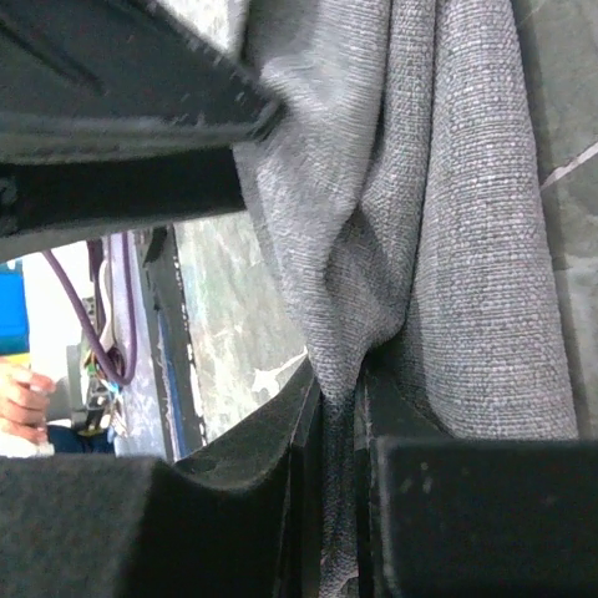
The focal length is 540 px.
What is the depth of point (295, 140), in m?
0.120
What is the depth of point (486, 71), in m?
0.102
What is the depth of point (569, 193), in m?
0.101
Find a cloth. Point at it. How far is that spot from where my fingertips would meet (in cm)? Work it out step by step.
Where the fingertips would meet: at (347, 364), depth ≈ 14.9 cm
Cloth: at (390, 180), depth ≈ 11.6 cm
Forward = object depth − fingertip depth = 11.6 − 14.9 = -3.3 cm
Right of the fingertips ≈ 1.0 cm
Down from the fingertips ≈ -4.4 cm
Distance = √(forward² + right² + down²) = √((-3.3)² + 1.0² + (-4.4)²) = 5.6 cm
